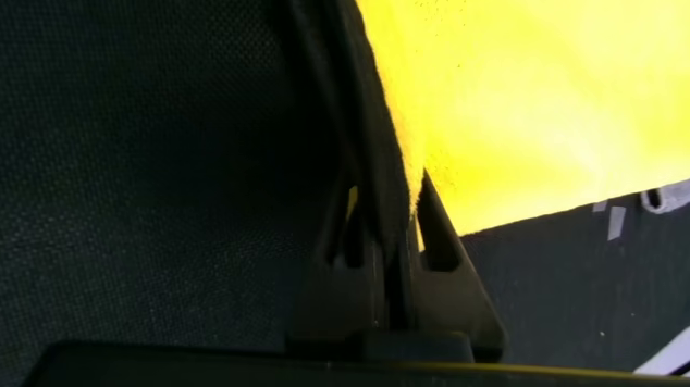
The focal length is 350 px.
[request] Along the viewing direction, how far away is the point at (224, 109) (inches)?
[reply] 4.4 in
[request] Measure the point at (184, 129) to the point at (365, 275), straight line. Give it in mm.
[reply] 70 mm
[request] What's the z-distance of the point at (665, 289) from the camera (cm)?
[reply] 34.1 cm
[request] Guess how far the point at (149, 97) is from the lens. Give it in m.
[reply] 0.100 m
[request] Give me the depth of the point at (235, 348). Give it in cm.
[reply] 13.0 cm
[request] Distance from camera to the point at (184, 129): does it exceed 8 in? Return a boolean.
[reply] False
